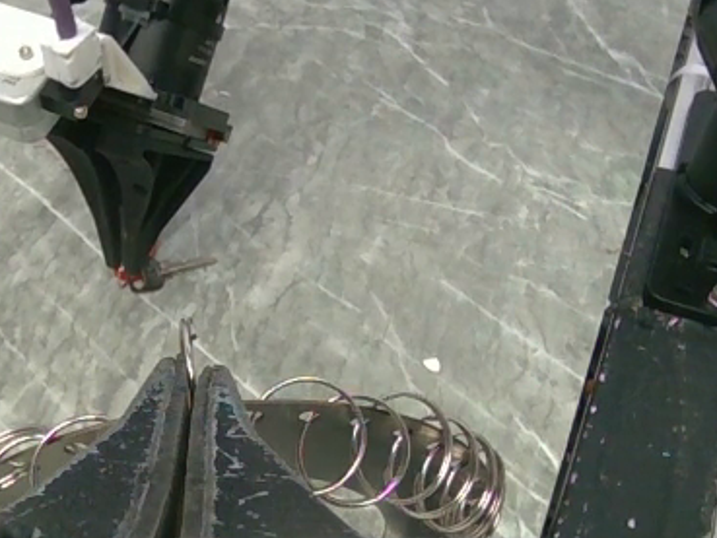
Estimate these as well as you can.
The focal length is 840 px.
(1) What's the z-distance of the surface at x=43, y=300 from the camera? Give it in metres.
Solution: The camera is 0.457 metres from the surface at x=43, y=300.
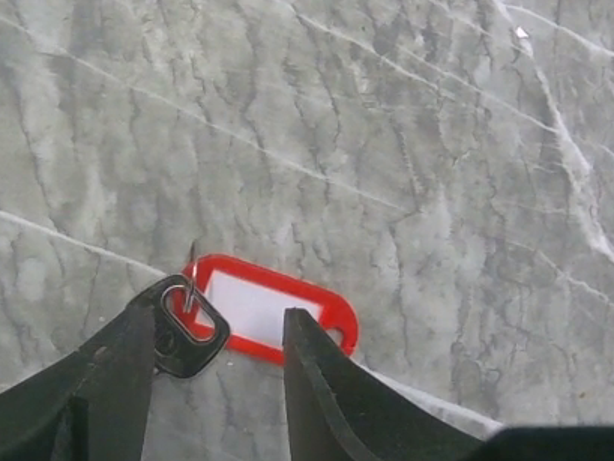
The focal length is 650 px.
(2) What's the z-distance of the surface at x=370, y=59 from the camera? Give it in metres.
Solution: The camera is 0.170 metres from the surface at x=370, y=59.
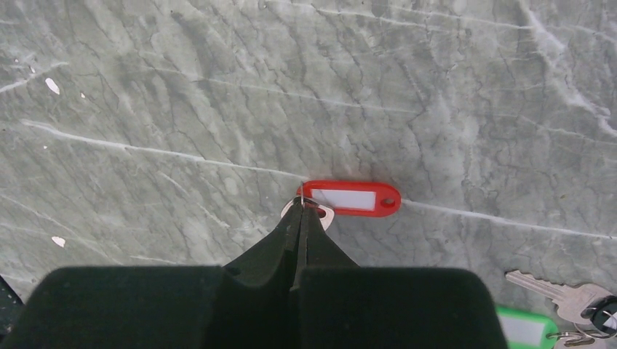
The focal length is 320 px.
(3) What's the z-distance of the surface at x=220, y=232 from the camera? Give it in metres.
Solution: The camera is 0.177 metres from the surface at x=220, y=232.
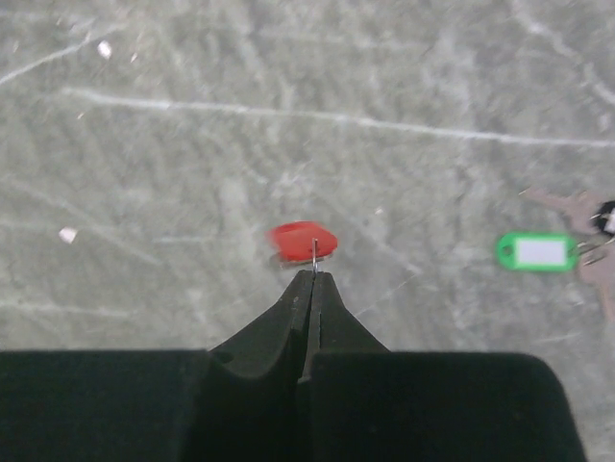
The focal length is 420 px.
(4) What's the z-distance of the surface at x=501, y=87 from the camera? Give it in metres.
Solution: The camera is 0.223 metres from the surface at x=501, y=87.
